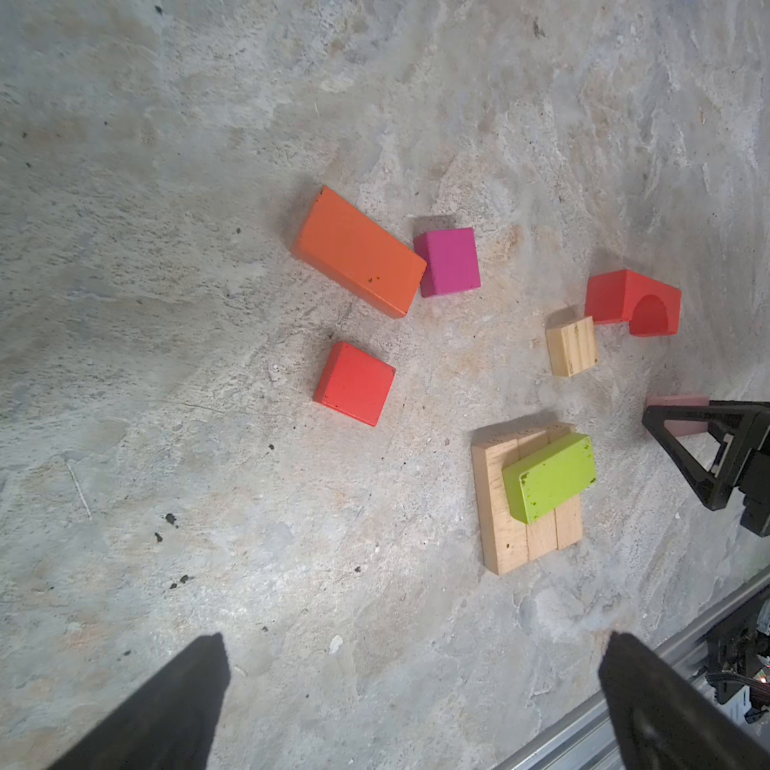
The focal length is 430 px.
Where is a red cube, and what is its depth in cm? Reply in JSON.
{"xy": [357, 378], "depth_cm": 20.5}
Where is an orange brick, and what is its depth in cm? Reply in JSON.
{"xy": [344, 244], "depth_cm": 19.7}
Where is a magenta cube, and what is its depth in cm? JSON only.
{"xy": [447, 247], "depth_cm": 22.3}
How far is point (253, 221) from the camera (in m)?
0.192
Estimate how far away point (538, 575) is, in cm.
29.7
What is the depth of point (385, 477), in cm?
23.3
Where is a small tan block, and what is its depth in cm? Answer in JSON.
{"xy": [572, 338], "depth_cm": 27.4}
